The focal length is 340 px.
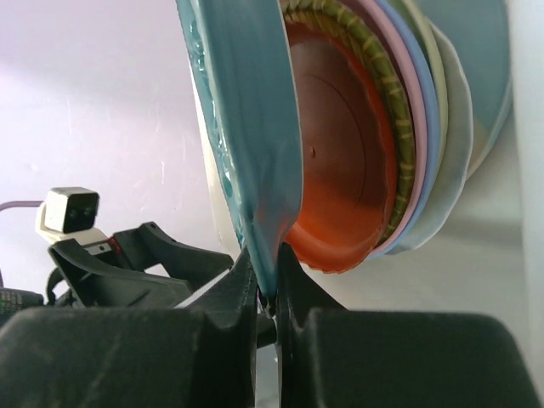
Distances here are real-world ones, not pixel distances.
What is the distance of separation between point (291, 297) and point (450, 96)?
0.504ft

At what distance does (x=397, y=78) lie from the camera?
6.21 inches

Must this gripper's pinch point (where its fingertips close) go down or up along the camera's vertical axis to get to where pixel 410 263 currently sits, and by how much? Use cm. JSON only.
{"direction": "down", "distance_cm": 3.2}

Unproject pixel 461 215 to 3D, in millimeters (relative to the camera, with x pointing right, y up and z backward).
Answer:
(140, -6, -244)

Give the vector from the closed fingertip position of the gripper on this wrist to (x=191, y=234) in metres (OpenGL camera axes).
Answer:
(-0.210, -0.050, -0.728)

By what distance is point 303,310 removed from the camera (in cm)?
7.6

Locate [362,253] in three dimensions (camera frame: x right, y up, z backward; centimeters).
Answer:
(5.6, -2.9, -20.8)

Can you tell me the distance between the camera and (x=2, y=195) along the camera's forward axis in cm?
71.2

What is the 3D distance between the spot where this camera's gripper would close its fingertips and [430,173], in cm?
9.4

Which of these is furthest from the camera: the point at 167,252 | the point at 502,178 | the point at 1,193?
the point at 1,193

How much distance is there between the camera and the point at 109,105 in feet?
2.516

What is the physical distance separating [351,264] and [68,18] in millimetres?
833

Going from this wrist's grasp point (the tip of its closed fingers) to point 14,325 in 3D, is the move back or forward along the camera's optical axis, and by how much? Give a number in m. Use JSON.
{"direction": "back", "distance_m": 0.114}

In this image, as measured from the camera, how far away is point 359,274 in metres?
0.379

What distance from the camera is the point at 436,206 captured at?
20.1cm

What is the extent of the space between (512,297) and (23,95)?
2.933ft

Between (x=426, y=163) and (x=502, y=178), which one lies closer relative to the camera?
(x=426, y=163)

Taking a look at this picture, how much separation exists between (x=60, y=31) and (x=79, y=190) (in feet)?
1.930

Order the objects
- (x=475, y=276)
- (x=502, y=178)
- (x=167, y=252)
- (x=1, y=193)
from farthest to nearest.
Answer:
(x=1, y=193) → (x=167, y=252) → (x=475, y=276) → (x=502, y=178)

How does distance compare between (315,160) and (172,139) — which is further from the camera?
(172,139)

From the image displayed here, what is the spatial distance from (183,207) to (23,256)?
36.6 centimetres

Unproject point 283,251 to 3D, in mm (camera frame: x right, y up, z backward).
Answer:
(4, -16, -127)

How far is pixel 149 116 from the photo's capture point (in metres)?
0.803

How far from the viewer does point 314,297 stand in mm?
85

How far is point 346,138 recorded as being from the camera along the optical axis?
0.207m

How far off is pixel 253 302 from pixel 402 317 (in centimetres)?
5.6

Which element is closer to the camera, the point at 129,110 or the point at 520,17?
the point at 520,17
